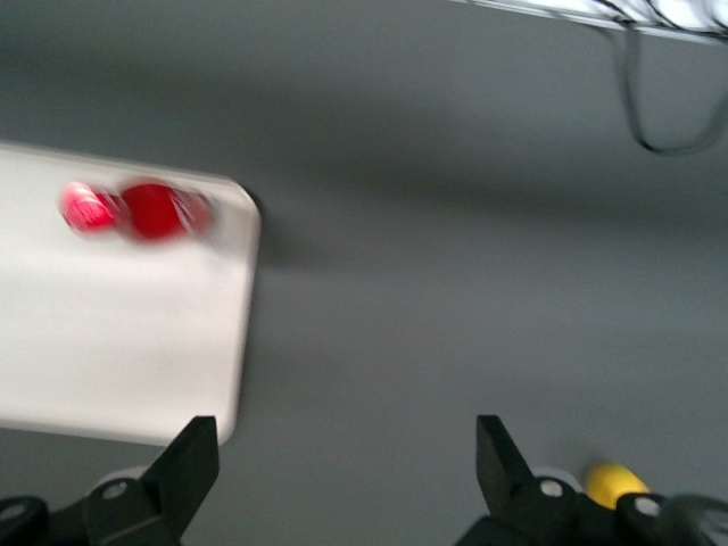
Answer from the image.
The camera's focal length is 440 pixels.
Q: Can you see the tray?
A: Yes.
